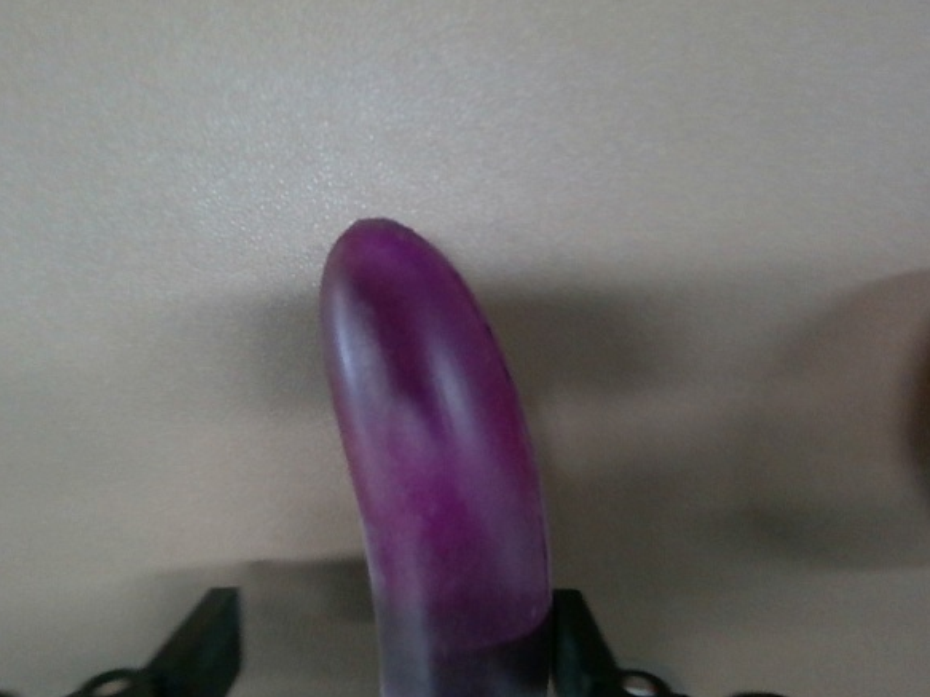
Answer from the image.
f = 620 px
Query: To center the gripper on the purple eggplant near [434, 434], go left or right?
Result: Right, that's it.
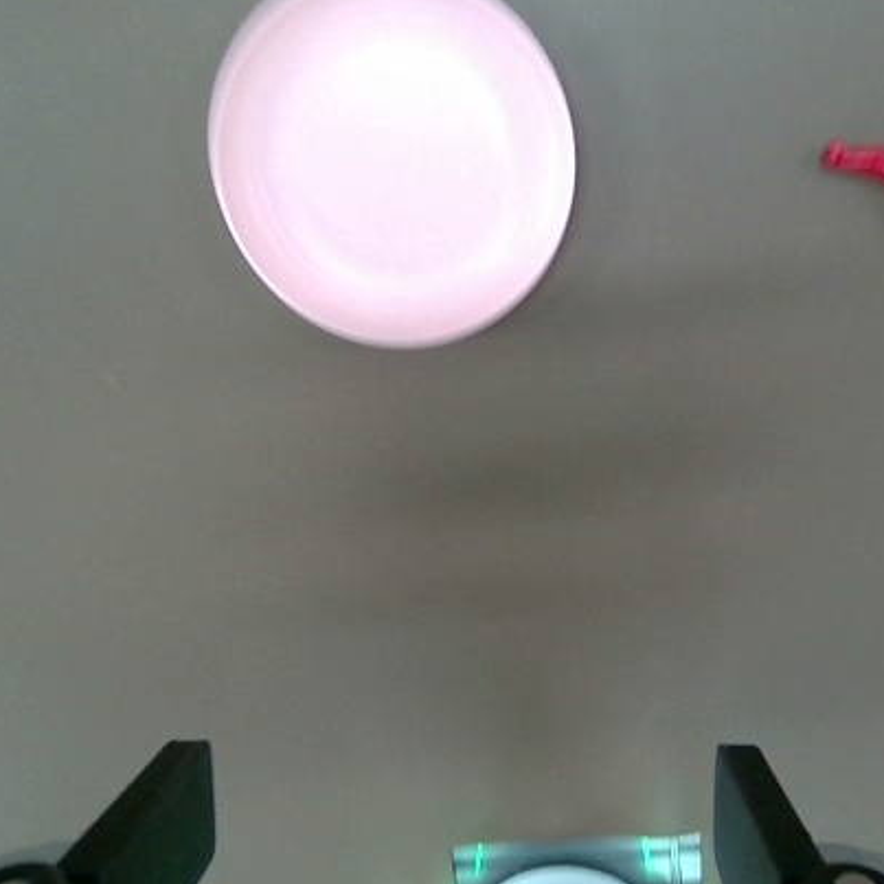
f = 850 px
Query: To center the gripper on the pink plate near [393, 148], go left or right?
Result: Left, that's it.
